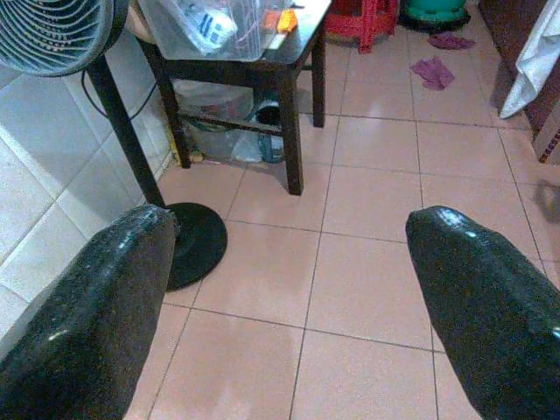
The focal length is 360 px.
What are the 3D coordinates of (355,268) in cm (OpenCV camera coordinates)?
(18.8, 15.8, 89.1)

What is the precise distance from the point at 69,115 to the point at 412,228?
85.5 cm

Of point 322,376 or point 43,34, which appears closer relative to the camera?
point 43,34

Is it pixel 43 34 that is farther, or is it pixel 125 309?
pixel 43 34

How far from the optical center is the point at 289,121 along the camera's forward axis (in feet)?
2.86

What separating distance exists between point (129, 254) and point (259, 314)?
809 millimetres

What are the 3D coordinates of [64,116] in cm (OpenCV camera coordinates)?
(-46.1, -18.8, 75.2)

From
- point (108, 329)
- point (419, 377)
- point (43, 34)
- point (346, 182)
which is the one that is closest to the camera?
point (108, 329)

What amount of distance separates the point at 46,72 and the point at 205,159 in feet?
2.30

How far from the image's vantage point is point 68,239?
80.5 cm

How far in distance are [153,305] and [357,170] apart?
3.487 ft

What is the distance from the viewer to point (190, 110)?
39.40 inches

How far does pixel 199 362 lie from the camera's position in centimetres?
78.5

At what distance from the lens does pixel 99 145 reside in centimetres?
86.1

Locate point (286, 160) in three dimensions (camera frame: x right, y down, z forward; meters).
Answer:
(0.016, -0.122, 0.969)

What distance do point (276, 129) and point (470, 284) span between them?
0.88 meters

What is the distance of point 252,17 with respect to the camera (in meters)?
0.71

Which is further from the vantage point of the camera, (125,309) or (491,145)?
(491,145)

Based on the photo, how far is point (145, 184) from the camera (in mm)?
799

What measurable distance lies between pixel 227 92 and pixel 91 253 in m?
0.95

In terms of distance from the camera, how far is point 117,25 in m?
0.48

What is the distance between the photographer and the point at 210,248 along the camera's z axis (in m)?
0.94

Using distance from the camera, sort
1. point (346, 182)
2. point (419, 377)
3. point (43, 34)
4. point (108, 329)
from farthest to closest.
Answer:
point (346, 182) → point (419, 377) → point (43, 34) → point (108, 329)
